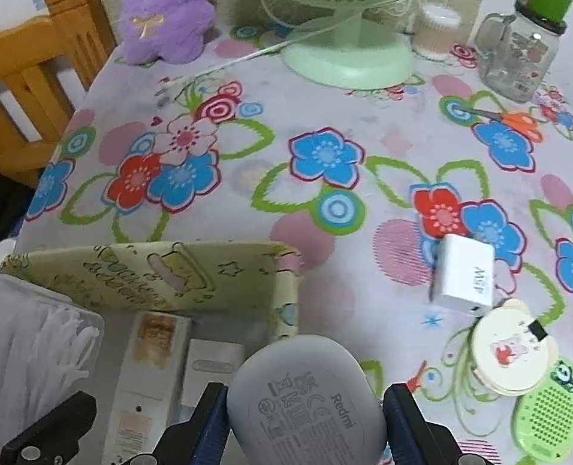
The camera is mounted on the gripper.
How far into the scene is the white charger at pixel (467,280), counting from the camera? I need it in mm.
It's roughly 257 mm from the lens.

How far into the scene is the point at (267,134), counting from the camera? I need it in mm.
It's roughly 371 mm from the lens.

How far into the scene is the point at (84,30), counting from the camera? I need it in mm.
It's roughly 438 mm from the lens.

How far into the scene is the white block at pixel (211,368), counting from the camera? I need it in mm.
It's roughly 220 mm from the lens.

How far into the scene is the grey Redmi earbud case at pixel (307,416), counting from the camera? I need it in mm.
It's roughly 95 mm from the lens.

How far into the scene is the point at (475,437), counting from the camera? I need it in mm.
It's roughly 217 mm from the lens.

